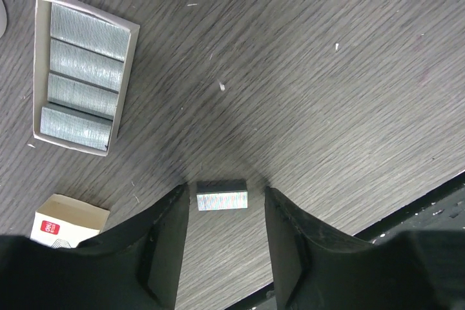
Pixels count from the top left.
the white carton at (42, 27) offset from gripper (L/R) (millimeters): left: 64
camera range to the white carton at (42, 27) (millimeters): 99
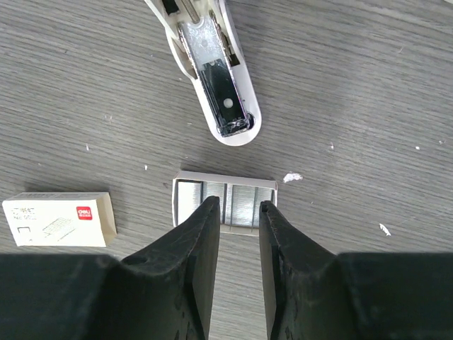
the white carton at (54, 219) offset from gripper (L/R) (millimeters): left: 105
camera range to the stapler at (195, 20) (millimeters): 126
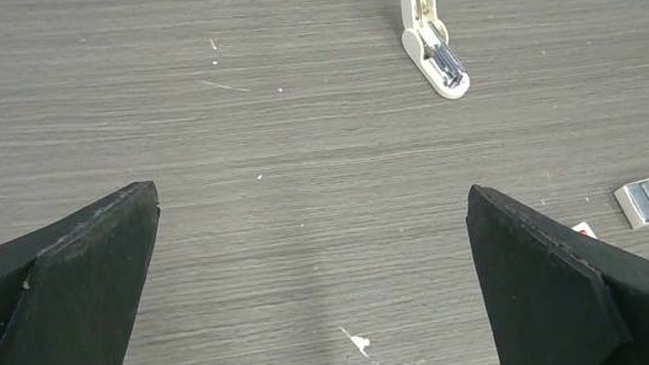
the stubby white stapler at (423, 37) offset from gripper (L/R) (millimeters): right: 84
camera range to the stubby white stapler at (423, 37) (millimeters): 416
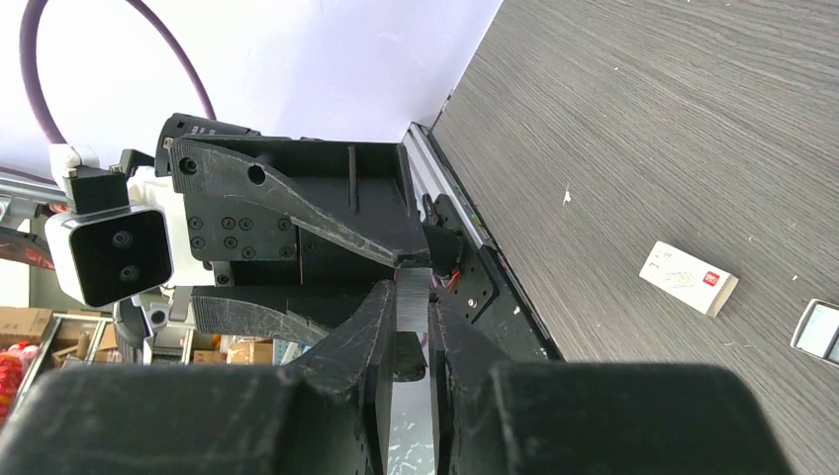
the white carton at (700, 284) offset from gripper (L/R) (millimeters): right: 189
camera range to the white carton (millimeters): 283
